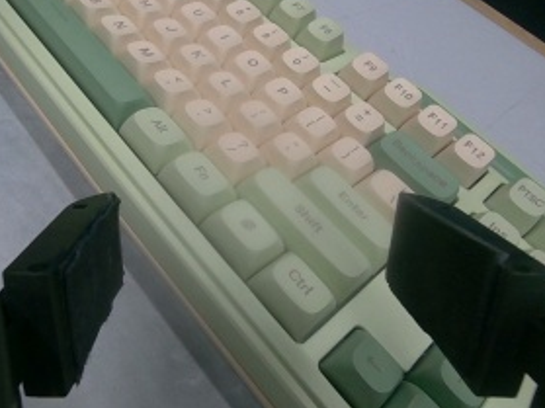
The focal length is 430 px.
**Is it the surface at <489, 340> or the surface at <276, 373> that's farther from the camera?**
surface at <276, 373>

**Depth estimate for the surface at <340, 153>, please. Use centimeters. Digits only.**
16.4

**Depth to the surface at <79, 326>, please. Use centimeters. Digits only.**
7.0

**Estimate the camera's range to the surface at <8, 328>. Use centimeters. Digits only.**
6.1

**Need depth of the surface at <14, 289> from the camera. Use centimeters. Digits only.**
6.2

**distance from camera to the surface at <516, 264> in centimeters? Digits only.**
7.5

